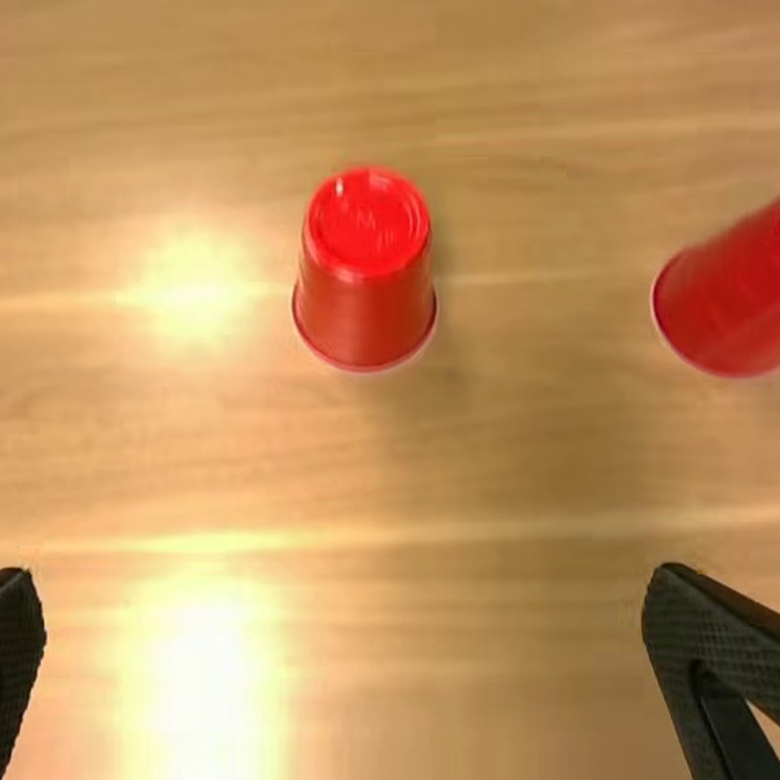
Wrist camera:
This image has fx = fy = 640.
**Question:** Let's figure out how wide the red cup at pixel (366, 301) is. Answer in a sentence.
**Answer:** The true width of the red cup at pixel (366, 301) is 66 millimetres.

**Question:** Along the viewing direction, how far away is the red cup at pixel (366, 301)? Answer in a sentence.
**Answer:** In camera coordinates, the red cup at pixel (366, 301) has a depth of 329 millimetres.

